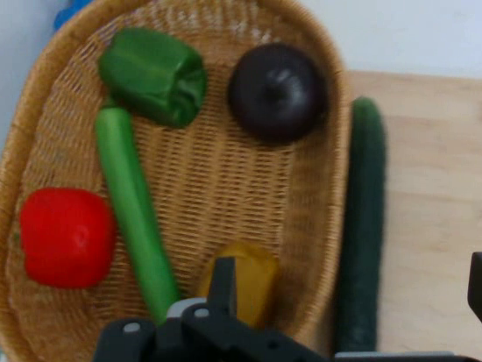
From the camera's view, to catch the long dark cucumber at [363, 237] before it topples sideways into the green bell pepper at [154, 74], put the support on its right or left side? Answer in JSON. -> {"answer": "left"}
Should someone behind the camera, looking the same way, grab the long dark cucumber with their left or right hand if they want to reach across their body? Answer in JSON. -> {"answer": "left"}
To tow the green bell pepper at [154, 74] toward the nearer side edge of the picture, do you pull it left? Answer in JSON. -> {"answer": "yes"}
